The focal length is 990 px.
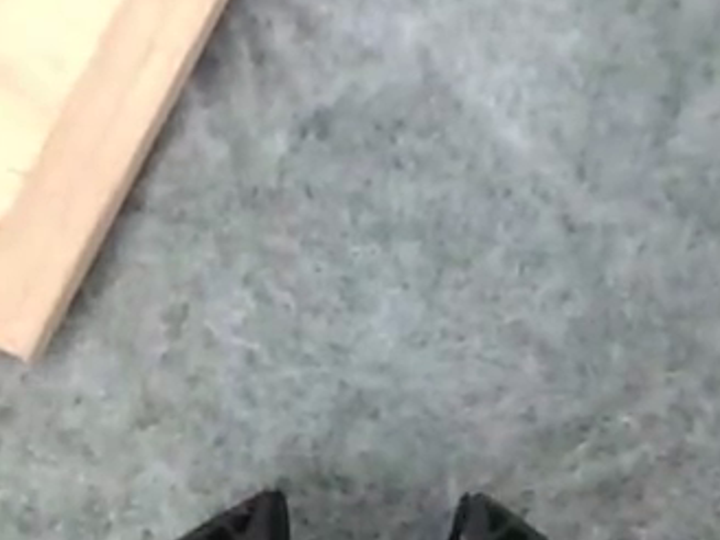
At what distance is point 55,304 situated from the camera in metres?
0.123

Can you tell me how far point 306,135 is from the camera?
0.138 metres

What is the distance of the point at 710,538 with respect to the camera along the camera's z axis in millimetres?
141

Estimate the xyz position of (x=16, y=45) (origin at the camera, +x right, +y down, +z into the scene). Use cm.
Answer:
(-4.4, -2.9, 13.1)

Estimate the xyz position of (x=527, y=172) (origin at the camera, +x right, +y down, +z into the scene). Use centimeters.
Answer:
(2.4, -1.4, 14.2)

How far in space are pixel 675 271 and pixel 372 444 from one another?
51 mm

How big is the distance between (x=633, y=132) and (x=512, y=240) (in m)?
0.024

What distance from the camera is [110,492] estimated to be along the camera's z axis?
0.130 m

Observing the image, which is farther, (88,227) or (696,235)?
(696,235)

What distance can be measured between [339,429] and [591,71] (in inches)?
2.44

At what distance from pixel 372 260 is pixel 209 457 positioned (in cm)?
3.5

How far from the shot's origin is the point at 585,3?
0.475 ft

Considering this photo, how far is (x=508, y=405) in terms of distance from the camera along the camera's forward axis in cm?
13.8

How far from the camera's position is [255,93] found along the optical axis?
0.451 feet

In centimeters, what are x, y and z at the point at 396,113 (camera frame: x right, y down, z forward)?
(0.5, -2.2, 14.0)

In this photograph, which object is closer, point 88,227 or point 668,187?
point 88,227

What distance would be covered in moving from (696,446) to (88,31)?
102 mm

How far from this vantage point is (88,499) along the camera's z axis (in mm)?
130

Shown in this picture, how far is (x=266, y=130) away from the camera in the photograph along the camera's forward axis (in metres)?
0.137

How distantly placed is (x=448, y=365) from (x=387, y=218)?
2.2cm
